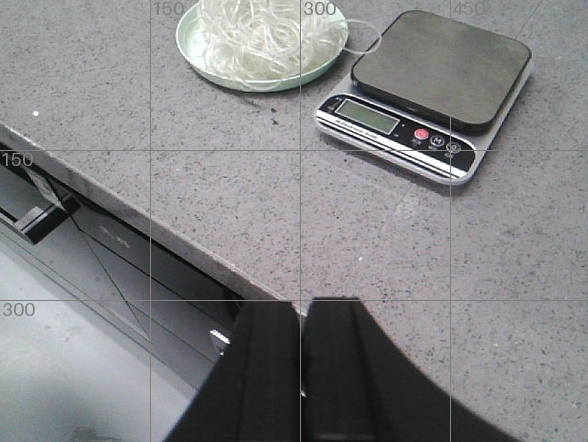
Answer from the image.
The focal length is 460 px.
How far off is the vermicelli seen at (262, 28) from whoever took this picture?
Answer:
432 mm.
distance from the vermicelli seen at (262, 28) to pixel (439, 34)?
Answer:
178 mm.
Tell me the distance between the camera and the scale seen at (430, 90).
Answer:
410 mm.
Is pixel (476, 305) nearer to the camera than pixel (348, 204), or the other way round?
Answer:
Pixel (476, 305).
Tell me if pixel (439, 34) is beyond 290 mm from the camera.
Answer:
Yep.
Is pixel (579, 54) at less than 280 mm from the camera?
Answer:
Nope.
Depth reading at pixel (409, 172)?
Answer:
401 mm.
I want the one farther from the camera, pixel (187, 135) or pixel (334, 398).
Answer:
Pixel (187, 135).
